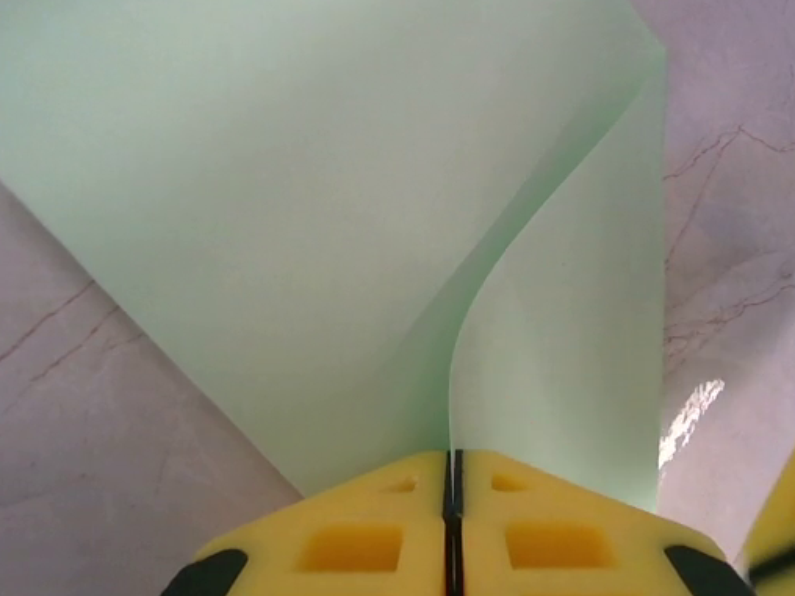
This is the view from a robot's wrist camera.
Input: I need to center on the paper near 290,100. Shift left or right?
Output: left
Input: What is the remaining forward travel for the fingers to reach the paper near 290,100?
Output: 0.016 m
Input: What's the tool-frame vertical offset between the gripper's line and the paper near 290,100?
Output: up 0.054 m
